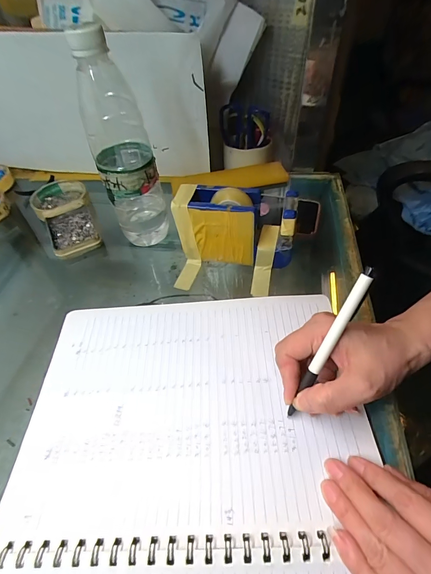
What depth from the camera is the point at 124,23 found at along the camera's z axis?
0.393 metres

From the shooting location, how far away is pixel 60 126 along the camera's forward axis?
50.5 cm

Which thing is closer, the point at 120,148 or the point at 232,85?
the point at 120,148

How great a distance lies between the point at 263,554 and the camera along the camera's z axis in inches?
7.81

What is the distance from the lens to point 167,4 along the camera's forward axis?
0.417 meters

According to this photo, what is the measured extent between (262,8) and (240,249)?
1.148ft

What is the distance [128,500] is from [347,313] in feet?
0.694

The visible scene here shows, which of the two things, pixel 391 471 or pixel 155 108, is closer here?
pixel 391 471

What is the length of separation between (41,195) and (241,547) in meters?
0.525

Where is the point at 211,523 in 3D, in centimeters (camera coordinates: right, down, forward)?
(-0.3, 16.5, 21.5)

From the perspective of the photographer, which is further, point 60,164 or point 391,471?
point 60,164

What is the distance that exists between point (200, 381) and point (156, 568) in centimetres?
12.9

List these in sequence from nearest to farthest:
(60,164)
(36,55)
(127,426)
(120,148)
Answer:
(127,426) → (120,148) → (36,55) → (60,164)

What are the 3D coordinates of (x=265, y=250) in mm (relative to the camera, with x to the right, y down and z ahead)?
(58, -41, 353)

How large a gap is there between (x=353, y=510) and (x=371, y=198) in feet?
2.950

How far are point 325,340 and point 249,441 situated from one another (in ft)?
0.334

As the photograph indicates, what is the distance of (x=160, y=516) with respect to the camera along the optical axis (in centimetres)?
21.9

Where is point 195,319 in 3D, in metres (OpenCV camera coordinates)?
(-0.021, 0.035, 0.328)

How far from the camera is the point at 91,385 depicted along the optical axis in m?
0.287

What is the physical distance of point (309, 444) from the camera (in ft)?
0.799

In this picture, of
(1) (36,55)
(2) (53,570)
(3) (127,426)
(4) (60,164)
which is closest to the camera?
(2) (53,570)

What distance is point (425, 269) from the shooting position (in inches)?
44.07

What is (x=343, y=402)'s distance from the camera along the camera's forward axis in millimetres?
214
